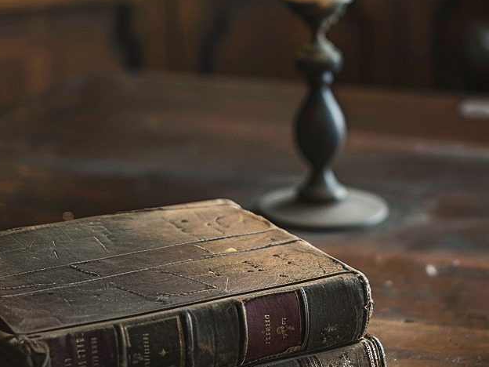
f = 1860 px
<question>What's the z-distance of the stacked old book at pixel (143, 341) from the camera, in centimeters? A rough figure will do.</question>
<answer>Its depth is about 114 cm.</answer>
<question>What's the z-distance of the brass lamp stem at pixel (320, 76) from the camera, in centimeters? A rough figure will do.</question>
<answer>Its depth is about 156 cm.</answer>
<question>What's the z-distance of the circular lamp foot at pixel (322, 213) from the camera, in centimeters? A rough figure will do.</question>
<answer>Its depth is about 152 cm.</answer>
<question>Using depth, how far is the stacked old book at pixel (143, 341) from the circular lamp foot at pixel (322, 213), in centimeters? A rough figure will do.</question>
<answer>approx 41 cm</answer>
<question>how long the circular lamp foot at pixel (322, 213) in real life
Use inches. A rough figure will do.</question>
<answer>I'd guess 4 in.</answer>
